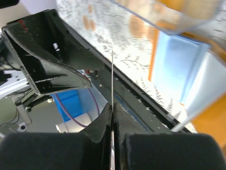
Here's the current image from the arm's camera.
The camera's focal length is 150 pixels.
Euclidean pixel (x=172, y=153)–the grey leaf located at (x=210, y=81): 16 cm.
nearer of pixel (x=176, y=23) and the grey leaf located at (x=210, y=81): The grey leaf located at (x=210, y=81).
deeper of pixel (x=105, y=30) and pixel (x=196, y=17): Pixel (x=105, y=30).
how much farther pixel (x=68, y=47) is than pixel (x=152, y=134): 21 cm.
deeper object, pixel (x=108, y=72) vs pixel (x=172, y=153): Pixel (x=108, y=72).
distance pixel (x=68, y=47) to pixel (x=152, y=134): 24 cm.
